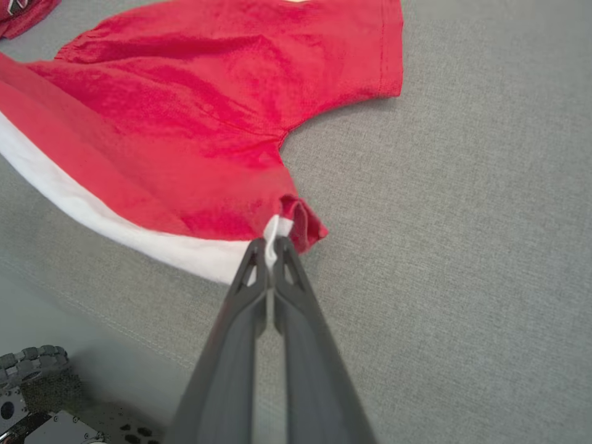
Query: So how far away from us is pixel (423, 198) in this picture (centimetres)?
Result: ~25.1 centimetres
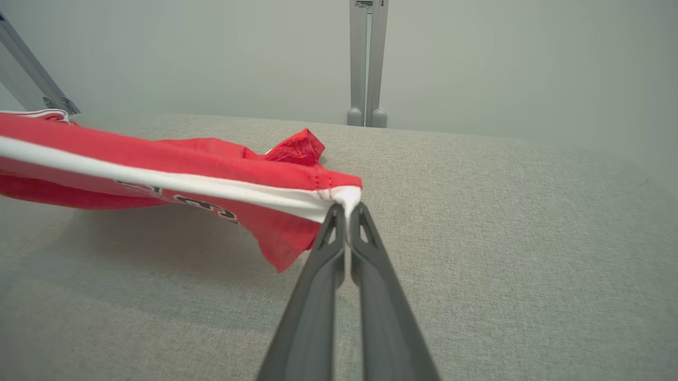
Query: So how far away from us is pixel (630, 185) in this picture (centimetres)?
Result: ~31.9 centimetres
